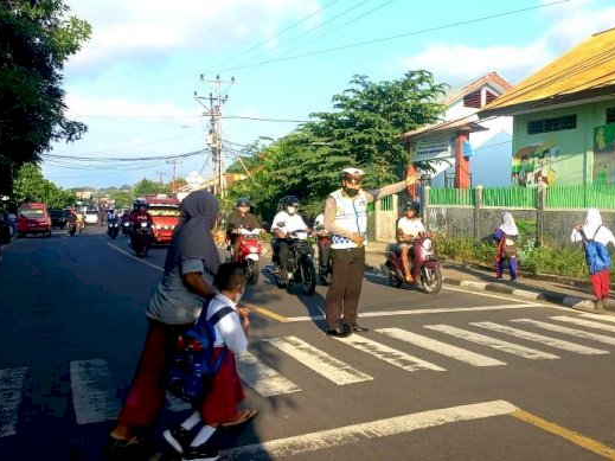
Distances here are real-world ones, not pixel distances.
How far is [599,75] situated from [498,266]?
719cm

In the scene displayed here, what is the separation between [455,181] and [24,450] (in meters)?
23.8

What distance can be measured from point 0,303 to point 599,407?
33.7 feet

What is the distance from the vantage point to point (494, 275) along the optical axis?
15741 millimetres

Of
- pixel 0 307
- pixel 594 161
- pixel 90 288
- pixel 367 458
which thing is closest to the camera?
pixel 367 458

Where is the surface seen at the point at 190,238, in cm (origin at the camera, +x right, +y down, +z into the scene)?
(-74, 5, 453)

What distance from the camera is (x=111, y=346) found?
804 cm

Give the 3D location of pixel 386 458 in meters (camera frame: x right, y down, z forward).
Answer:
(0.48, 1.38, 4.19)

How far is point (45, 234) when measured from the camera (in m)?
44.2

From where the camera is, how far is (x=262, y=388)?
592cm

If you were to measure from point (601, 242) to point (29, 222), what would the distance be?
3861 centimetres

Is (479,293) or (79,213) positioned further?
(79,213)

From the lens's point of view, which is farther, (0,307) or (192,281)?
(0,307)

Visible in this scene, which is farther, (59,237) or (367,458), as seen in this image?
(59,237)

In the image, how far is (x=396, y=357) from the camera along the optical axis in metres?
6.94

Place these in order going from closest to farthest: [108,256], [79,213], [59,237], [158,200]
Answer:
[108,256] < [158,200] < [59,237] < [79,213]

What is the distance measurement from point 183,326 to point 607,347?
499cm

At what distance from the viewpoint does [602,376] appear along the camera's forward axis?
6041 millimetres

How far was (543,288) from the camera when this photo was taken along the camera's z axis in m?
13.2

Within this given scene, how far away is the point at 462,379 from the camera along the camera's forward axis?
5.97m

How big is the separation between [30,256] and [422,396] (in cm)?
2156

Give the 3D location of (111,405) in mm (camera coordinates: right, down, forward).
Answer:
(-1515, 1366, 5571)

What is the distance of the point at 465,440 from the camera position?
442cm
